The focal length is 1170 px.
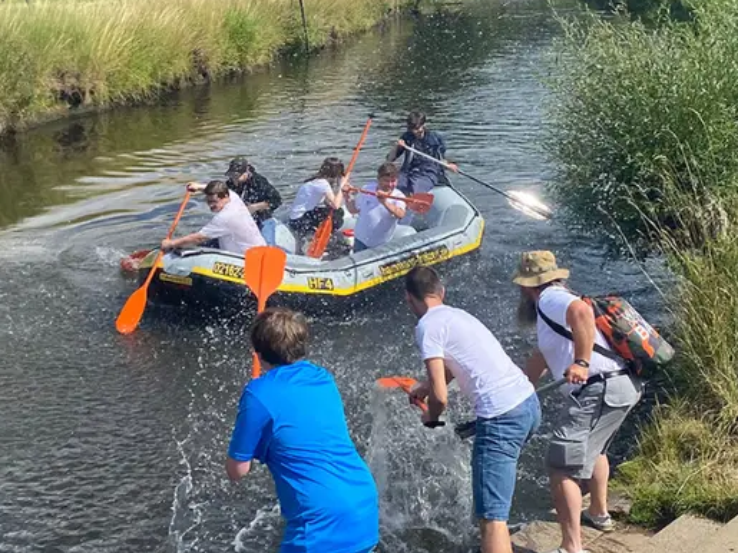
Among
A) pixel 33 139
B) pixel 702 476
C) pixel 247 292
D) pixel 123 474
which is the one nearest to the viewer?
pixel 702 476

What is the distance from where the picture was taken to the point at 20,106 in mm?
19493

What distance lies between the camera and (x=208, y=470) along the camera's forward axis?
7755mm

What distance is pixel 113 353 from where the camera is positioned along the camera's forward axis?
9906 mm

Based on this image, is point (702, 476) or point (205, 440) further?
point (205, 440)

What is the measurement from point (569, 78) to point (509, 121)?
8.65m

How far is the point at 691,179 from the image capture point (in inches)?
386

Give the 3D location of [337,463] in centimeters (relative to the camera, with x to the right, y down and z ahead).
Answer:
(-12, 69, 432)

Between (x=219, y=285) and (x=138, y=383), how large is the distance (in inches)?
59.0

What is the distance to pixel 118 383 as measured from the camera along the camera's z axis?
9.26m

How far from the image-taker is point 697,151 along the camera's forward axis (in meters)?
10.2

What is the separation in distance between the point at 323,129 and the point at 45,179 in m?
5.16

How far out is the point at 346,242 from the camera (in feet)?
41.6

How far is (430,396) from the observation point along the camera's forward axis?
525cm

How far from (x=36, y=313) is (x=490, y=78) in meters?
16.5

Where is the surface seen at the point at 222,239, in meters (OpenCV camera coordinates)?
(-1.35, -0.34, 10.75)

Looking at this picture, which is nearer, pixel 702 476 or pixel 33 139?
pixel 702 476

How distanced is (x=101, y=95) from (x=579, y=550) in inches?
683

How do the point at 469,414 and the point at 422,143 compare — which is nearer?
the point at 469,414

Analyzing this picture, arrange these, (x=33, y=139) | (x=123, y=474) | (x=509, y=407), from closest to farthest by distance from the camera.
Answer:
(x=509, y=407)
(x=123, y=474)
(x=33, y=139)

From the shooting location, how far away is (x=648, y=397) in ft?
27.9

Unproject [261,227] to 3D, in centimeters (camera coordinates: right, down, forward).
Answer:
(-111, -51, 1201)

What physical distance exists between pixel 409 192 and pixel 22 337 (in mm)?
4797
